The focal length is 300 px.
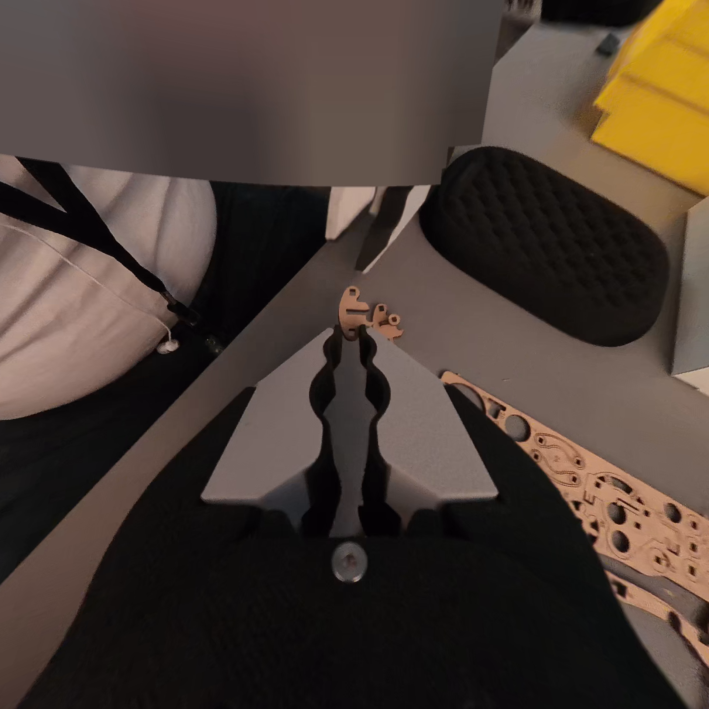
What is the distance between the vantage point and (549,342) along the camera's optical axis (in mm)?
204

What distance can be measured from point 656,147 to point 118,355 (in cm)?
50.5

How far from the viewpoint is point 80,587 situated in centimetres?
13.0

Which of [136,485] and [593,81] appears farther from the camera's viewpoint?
[593,81]

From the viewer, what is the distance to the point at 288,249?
352mm

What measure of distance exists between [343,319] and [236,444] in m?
0.09

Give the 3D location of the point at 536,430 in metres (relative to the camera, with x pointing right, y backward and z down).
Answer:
(0.108, -0.177, 0.045)

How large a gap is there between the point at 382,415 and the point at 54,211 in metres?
0.21

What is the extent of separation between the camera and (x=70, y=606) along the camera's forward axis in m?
0.13

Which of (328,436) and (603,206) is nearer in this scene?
(328,436)

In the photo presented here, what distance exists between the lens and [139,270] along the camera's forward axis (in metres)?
0.21

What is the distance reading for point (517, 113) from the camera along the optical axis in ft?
0.97

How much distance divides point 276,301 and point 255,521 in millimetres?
150

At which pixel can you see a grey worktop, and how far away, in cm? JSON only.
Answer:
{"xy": [479, 364], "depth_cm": 19.1}

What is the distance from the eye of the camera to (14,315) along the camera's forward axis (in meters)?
0.18

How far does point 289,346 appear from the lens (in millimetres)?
181

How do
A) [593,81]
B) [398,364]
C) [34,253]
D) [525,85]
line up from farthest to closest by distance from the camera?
[593,81] → [525,85] → [34,253] → [398,364]

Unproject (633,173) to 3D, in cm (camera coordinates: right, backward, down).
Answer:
(26.5, -28.3, -17.2)

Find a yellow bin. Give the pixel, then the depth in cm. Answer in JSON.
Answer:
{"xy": [660, 88], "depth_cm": 24.0}
